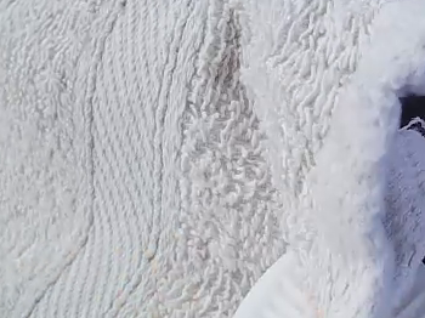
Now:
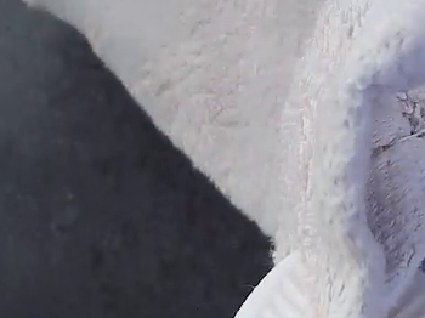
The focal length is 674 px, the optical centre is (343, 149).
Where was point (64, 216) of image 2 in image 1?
out of view
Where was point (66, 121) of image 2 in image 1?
out of view
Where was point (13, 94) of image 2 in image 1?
out of view
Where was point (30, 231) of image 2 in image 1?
out of view
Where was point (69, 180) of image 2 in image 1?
out of view
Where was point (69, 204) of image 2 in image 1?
out of view
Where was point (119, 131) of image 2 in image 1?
out of view
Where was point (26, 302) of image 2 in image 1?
out of view
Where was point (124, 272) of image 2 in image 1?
out of view
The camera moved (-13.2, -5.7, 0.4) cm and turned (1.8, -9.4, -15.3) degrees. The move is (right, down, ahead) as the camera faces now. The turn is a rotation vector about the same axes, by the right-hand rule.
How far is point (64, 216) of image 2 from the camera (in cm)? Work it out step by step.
In image 1: out of view, so can't triangulate
Depth by eye ≈ 28.1 cm
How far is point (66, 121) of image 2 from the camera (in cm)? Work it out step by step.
In image 1: out of view, so can't triangulate
Depth by eye ≈ 29.2 cm
